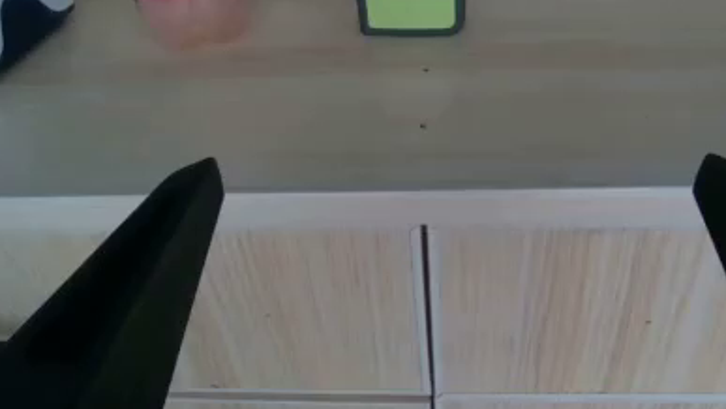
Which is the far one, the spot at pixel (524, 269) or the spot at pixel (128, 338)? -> spot at pixel (524, 269)
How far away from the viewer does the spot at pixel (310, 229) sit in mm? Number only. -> 311
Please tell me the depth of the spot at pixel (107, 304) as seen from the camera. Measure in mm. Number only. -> 86
